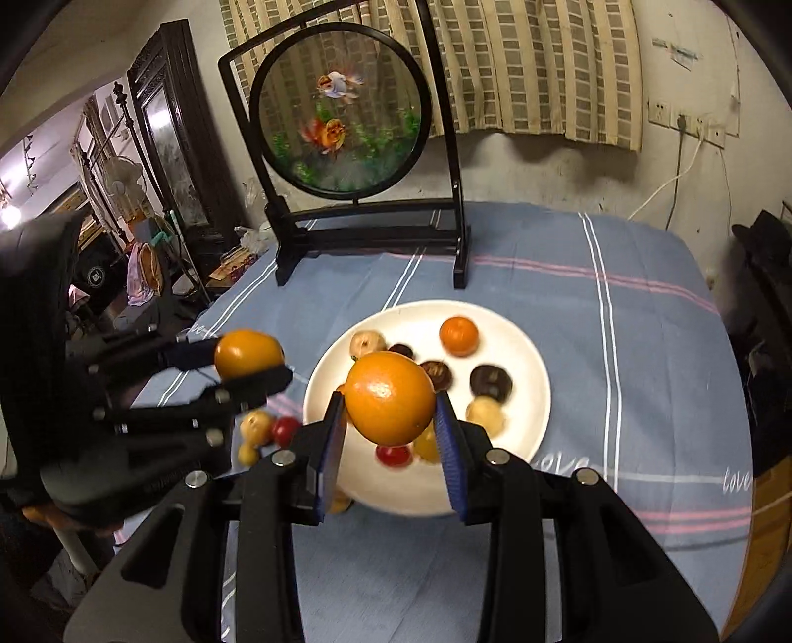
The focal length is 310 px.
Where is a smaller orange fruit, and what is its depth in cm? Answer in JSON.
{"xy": [458, 331], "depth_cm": 33.0}
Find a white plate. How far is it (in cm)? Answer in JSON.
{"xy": [414, 489], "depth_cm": 24.9}
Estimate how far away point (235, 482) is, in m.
0.069
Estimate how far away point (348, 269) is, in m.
0.528
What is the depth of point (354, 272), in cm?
51.9
